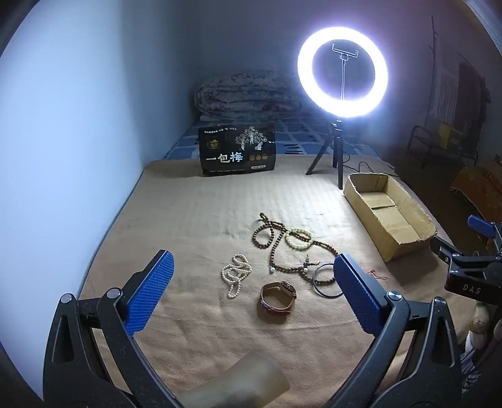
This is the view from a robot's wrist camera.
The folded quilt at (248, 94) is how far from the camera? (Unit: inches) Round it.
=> 44 in
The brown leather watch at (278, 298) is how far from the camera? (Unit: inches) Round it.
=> 12 in
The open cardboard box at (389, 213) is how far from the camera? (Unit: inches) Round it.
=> 17 in
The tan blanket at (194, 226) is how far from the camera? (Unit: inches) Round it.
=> 17 in
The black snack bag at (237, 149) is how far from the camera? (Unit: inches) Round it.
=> 23 in
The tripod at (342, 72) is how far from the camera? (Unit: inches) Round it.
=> 15 in
